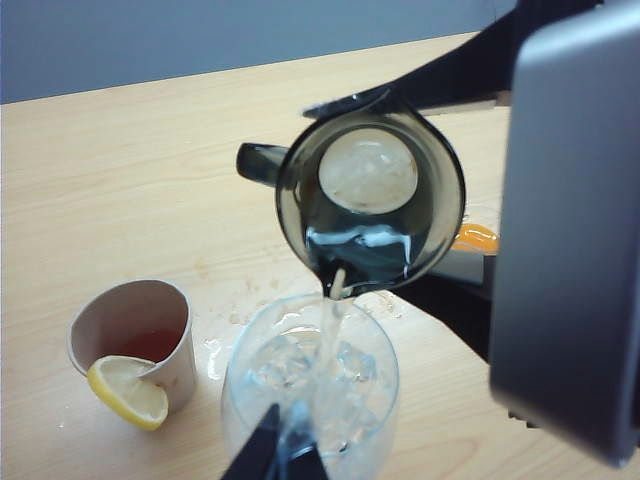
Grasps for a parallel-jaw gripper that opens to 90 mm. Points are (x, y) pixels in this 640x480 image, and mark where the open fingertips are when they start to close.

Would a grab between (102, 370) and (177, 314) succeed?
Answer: No

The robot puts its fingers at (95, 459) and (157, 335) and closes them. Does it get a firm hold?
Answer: Yes

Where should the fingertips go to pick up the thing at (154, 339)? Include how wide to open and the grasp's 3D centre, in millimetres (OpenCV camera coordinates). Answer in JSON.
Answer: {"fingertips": [[64, 339], [196, 362]], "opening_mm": 90, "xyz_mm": [-130, 72, 299]}

